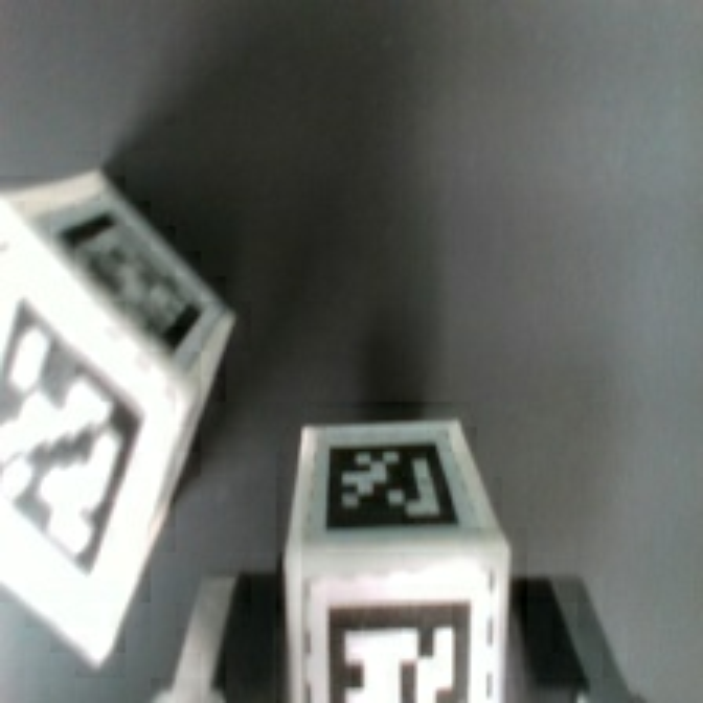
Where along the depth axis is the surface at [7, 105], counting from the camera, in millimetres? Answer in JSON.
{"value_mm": 94}

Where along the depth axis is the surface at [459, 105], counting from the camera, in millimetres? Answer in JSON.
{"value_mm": 97}

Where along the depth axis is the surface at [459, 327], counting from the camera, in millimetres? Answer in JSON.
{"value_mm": 103}

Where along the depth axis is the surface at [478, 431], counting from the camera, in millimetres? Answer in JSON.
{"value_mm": 107}

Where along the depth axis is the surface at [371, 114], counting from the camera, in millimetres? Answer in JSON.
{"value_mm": 96}

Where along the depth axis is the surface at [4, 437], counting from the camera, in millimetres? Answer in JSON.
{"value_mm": 72}

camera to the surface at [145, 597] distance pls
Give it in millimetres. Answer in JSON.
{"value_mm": 110}

